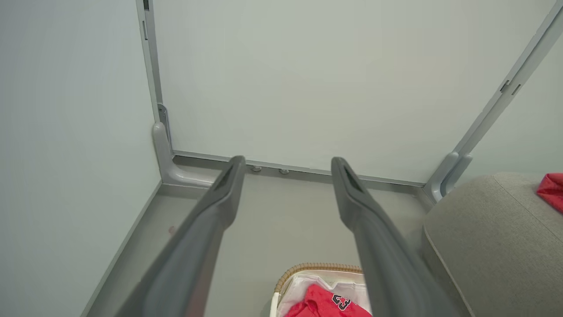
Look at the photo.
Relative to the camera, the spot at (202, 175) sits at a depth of 616 mm.
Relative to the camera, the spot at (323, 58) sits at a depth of 551 mm.
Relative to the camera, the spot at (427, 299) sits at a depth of 49 mm.
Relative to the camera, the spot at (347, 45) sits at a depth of 536 mm.
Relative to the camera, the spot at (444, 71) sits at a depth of 586 mm.
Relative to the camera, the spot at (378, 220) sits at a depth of 71 mm.
